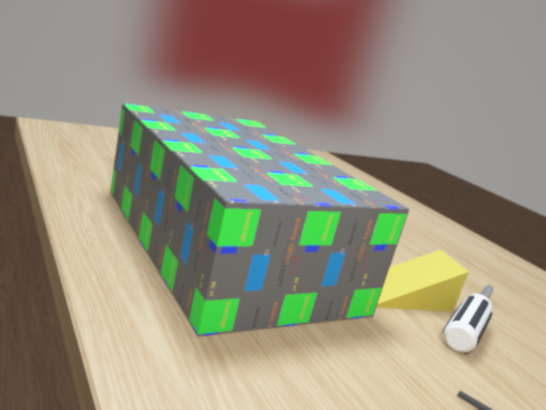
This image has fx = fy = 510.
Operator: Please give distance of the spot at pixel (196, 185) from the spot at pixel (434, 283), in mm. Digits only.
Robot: 224
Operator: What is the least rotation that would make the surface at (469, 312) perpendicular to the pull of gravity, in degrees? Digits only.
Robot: 8
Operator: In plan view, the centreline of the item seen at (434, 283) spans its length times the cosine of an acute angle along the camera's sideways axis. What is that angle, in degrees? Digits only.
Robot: 17
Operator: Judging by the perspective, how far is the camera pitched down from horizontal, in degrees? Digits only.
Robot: 18
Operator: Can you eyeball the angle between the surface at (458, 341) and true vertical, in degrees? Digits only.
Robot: 0
